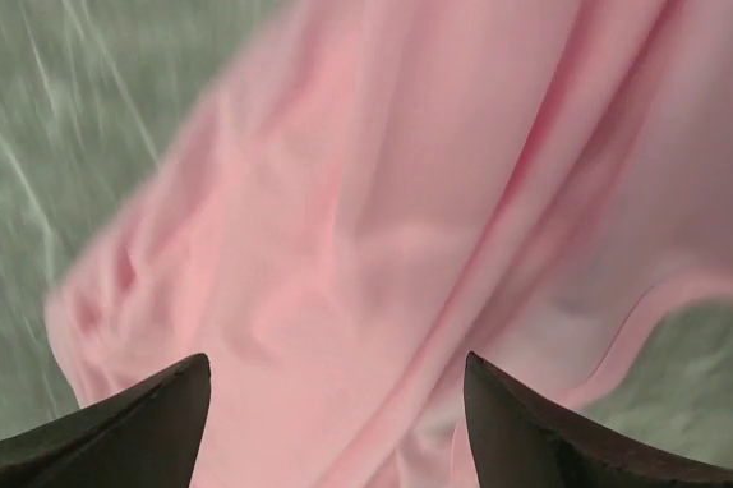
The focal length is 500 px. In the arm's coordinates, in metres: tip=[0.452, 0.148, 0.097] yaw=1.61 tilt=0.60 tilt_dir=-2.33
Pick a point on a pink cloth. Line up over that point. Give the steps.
Pink cloth: at (411, 184)
Spot straight below the gripper: (406, 290)
Gap right in the picture ≈ -0.001 m
Gap up in the picture ≈ 0.040 m
Picture right, in the arm's axes = (cos(yaw), sin(yaw)) = (cos(1.61), sin(1.61)) = (-0.039, 0.999)
Picture up, in the arm's axes = (-sin(yaw), cos(yaw)) = (-0.999, -0.039)
Move = gap right · picture right + gap up · picture up = -0.001 · (-0.039, 0.999) + 0.040 · (-0.999, -0.039) = (-0.040, -0.003) m
New position = tip + move = (0.452, 0.148) + (-0.040, -0.003) = (0.412, 0.145) m
Distance to move = √((-0.040)² + (-0.003)²) = 0.040 m
Lined up to begin with (within 0.02 m)? 0.040 ≥ 0.02, so no
